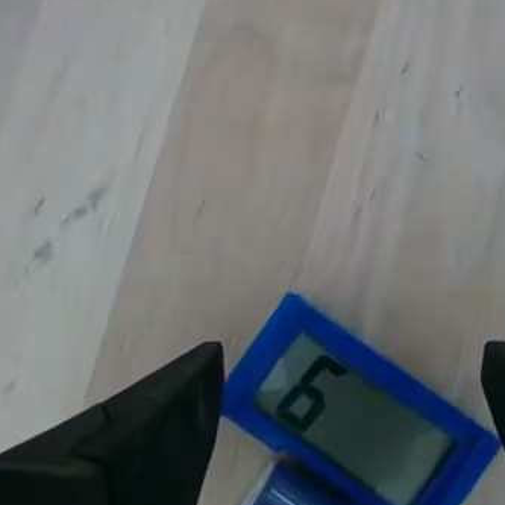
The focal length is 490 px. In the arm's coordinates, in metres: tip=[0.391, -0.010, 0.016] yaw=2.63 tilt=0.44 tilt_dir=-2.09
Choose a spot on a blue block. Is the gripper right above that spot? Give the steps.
Blue block: at (357, 422)
Going straight down, the gripper lands at: (348, 355)
Offset right in the image ≈ 0.003 m
Offset up in the image ≈ -0.017 m
Image right, in the arm's axes = (cos(yaw), sin(yaw)) = (cos(2.63), sin(2.63)) = (-0.872, 0.490)
Image up, in the arm's axes = (-sin(yaw), cos(yaw)) = (-0.490, -0.872)
Move = offset right * image right + offset up * image up = 0.003 * (-0.872, 0.490) + (-0.017) * (-0.490, -0.872) = (0.006, 0.016) m
Goal = tip + move = (0.391, -0.010) + (0.006, 0.016) = (0.397, 0.006) m
Length of the move = sqrt(0.006^2 + 0.016^2) = 0.017 m
Lined up (within 0.02 m)? 0.017 < 0.02, so yes
